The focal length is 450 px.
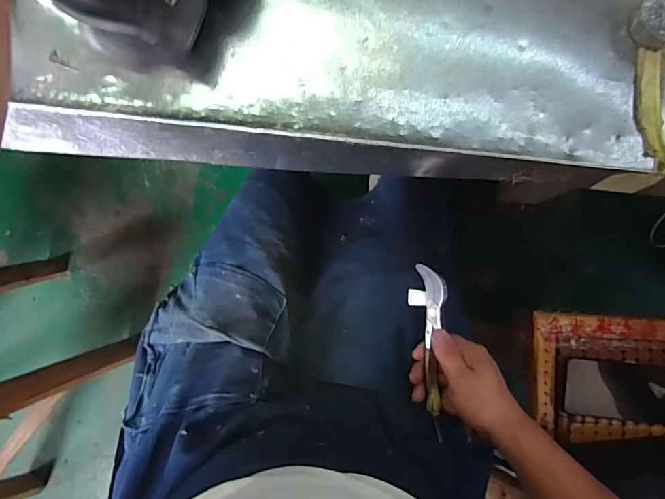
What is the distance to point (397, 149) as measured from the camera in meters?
0.396

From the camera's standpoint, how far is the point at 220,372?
1.679 ft

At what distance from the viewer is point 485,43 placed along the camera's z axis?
0.398m

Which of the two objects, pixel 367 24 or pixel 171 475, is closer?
pixel 367 24

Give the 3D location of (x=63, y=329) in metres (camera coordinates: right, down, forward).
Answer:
(-0.647, 0.192, 1.087)

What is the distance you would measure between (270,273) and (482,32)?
359 mm

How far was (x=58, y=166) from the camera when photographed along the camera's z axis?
3.548 feet

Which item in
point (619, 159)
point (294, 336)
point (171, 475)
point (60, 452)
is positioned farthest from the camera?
point (60, 452)

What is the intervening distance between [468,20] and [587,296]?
0.940 meters

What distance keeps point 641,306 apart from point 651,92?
818mm

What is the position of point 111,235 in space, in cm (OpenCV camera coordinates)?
(-53.7, -3.4, 109.9)

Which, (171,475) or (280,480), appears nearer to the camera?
(280,480)

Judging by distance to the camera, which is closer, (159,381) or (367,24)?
(367,24)

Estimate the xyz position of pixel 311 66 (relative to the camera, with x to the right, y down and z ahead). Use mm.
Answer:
(-19, -164, 405)

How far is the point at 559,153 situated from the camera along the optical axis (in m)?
0.391

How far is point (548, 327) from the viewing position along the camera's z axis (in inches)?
24.62

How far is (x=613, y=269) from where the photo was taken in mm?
1072

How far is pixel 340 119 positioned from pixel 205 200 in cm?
77.5

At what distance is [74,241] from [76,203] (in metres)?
0.091

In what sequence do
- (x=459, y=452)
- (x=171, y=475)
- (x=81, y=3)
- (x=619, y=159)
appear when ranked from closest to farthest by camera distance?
1. (x=81, y=3)
2. (x=619, y=159)
3. (x=171, y=475)
4. (x=459, y=452)

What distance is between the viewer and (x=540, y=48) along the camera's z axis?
0.396 m

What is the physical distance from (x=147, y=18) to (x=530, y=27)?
325 millimetres

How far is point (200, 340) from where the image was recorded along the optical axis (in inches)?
20.82
